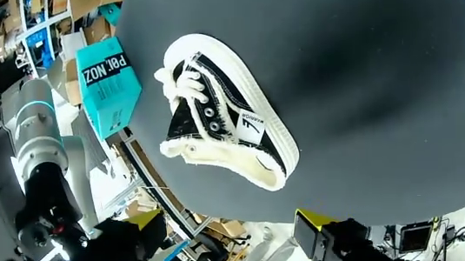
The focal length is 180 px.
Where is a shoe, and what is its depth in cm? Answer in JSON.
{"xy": [226, 126], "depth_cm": 19.9}
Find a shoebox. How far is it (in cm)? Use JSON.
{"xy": [109, 85], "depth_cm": 40.1}
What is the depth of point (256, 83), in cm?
23.0
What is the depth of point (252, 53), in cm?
20.9
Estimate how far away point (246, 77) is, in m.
0.222
